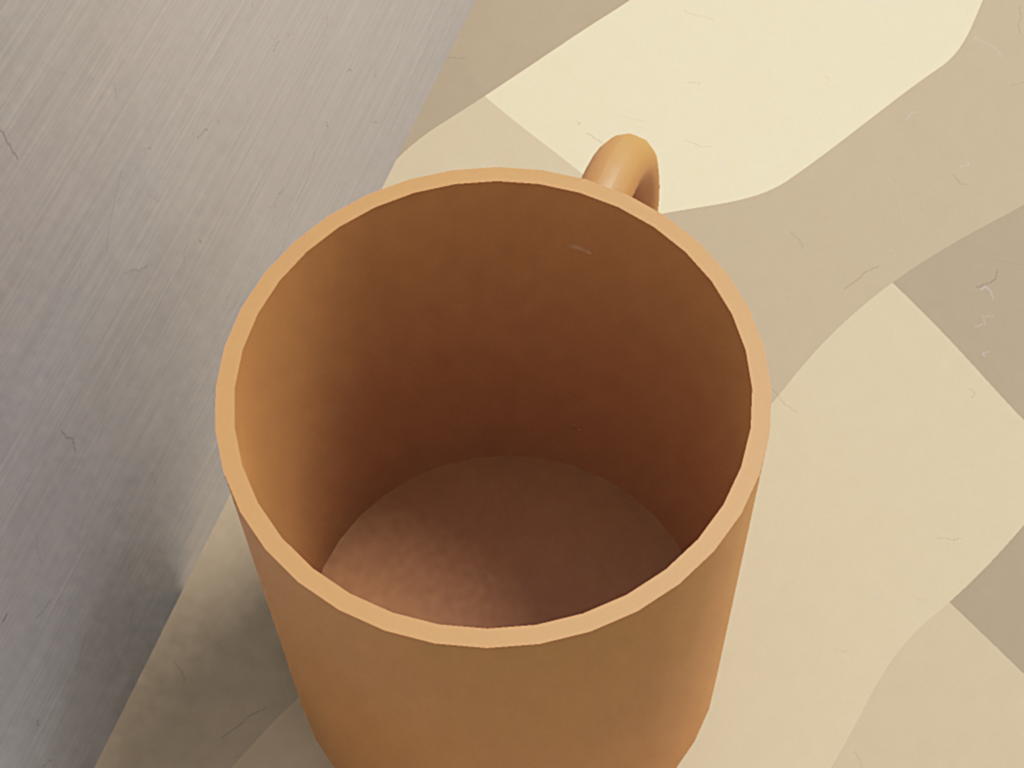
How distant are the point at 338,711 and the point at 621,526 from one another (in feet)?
0.30

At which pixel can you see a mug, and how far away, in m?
(499, 467), 0.387 m

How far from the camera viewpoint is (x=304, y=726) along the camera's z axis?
362 millimetres

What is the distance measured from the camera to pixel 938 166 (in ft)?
1.42

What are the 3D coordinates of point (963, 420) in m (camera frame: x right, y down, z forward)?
(0.100, 0.008, 0.396)

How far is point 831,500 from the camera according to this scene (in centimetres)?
38.6

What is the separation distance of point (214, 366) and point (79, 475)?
5.4 cm

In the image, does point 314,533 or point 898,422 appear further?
point 898,422

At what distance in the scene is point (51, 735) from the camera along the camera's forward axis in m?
0.33

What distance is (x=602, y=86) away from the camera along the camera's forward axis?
447mm

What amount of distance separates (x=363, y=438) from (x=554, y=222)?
0.235ft

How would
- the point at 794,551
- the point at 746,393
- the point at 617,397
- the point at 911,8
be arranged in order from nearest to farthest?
the point at 746,393, the point at 617,397, the point at 794,551, the point at 911,8

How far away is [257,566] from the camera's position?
29.4cm

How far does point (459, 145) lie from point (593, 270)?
12.7 cm

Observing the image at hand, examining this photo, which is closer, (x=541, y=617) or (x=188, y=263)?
(x=188, y=263)

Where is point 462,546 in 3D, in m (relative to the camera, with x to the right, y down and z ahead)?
(-0.010, 0.034, 0.378)

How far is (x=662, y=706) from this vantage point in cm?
31.0

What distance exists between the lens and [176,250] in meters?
0.32
